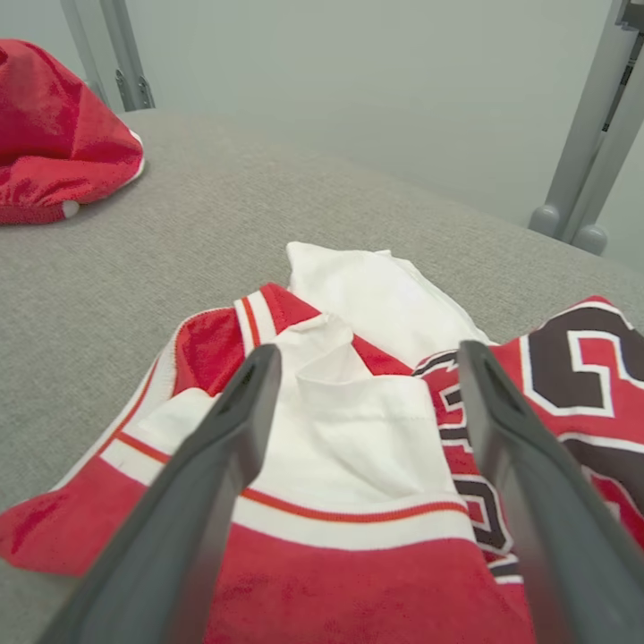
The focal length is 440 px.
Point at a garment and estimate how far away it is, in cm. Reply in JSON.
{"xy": [20, 150], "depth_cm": 33.5}
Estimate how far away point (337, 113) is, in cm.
78.5
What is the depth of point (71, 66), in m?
0.96
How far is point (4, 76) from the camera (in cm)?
30.0
